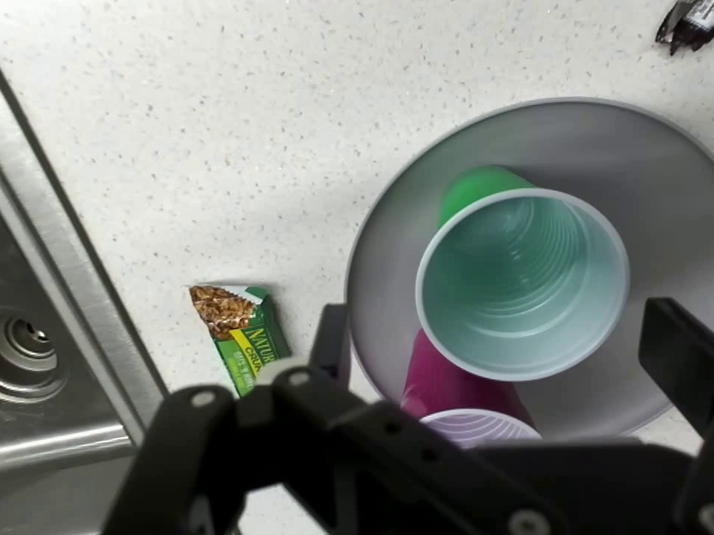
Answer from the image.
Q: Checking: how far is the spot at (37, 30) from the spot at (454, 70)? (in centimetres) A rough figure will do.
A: 24 centimetres.
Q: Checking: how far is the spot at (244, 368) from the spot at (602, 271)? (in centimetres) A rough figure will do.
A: 25 centimetres.
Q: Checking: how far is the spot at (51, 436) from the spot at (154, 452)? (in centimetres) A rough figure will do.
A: 57 centimetres.
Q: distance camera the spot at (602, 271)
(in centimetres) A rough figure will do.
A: 24 centimetres.
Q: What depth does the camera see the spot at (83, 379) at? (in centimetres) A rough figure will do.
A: 55 centimetres.
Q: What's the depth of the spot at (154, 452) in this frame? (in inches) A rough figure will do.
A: 4 inches.
